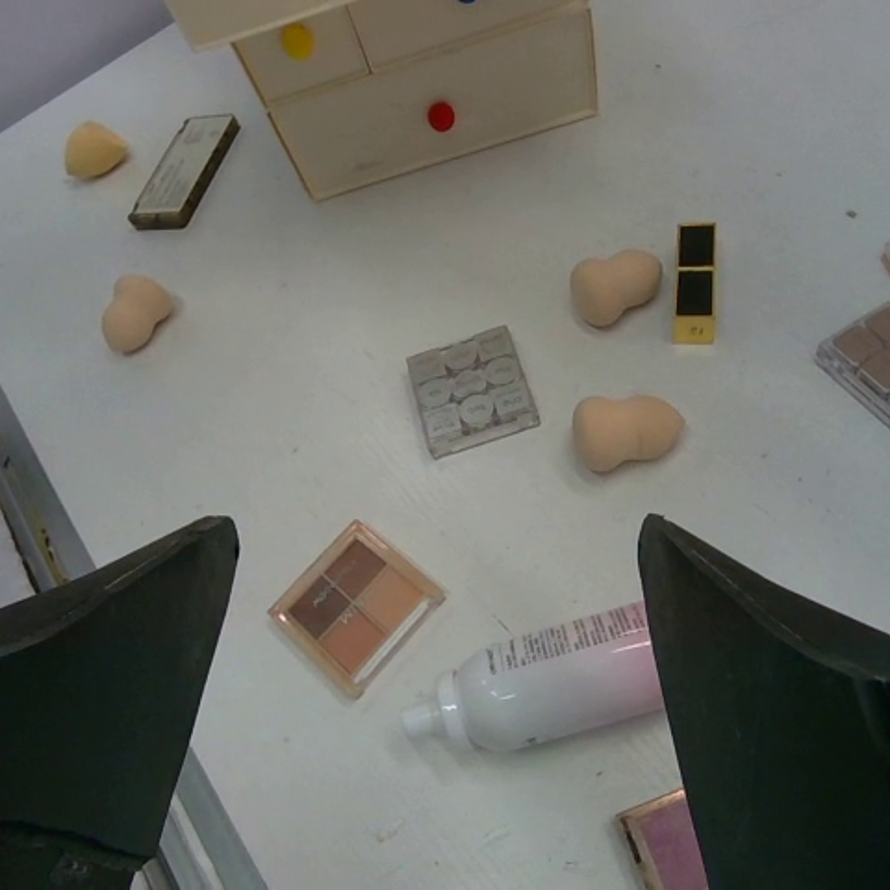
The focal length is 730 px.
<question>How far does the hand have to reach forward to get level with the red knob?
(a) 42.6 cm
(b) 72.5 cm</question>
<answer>(a)</answer>
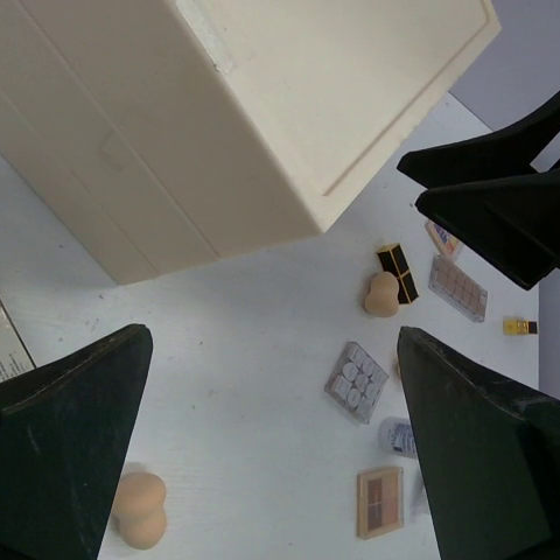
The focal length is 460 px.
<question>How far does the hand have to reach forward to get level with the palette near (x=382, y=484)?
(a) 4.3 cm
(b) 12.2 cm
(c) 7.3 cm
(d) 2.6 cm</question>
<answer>(c)</answer>
